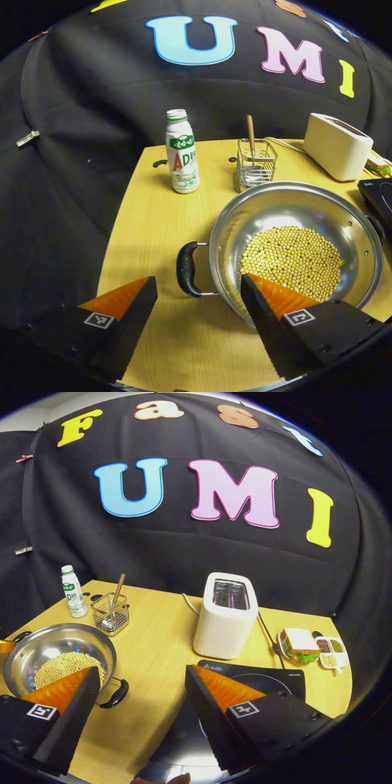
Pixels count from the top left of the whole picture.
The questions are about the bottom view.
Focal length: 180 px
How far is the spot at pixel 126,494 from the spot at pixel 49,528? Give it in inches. 17.0 in
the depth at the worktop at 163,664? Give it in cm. 37.0 cm
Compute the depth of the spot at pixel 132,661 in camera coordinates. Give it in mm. 362 mm
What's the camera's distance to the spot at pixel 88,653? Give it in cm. 32.6 cm
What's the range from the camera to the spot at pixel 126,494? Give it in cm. 61.8 cm
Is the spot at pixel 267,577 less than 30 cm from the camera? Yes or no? no
